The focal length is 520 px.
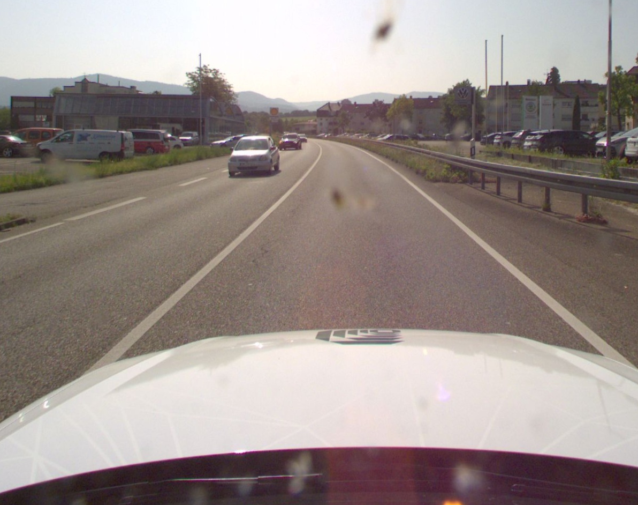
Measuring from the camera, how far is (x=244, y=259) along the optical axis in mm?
6667

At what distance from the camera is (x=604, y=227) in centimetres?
838

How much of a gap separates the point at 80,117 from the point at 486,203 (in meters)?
70.3

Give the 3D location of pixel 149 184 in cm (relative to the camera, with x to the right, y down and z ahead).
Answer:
(-577, -232, 1812)

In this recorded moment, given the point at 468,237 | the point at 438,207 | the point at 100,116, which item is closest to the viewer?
the point at 468,237

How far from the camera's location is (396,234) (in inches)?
315

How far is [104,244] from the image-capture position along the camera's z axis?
7.93 m

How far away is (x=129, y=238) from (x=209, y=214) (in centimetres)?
241

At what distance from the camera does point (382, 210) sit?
10.4 meters

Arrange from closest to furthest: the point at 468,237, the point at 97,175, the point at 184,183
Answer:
the point at 468,237 < the point at 184,183 < the point at 97,175

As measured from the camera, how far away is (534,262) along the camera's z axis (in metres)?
6.06

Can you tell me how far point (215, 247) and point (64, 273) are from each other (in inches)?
71.9

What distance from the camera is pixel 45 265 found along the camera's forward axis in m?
6.70

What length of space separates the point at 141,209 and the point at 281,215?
3.60 metres

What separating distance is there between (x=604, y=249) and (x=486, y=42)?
32387 millimetres

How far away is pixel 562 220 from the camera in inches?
354

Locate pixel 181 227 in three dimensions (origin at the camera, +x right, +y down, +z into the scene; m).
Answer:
(-2.31, -0.46, 9.11)

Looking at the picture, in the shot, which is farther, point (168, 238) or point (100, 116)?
point (100, 116)

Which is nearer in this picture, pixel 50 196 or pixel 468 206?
pixel 468 206

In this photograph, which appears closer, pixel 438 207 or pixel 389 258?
pixel 389 258

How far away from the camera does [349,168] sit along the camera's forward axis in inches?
914

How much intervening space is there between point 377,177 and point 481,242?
37.6ft

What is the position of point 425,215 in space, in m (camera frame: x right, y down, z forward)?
(2.02, -0.68, 9.74)
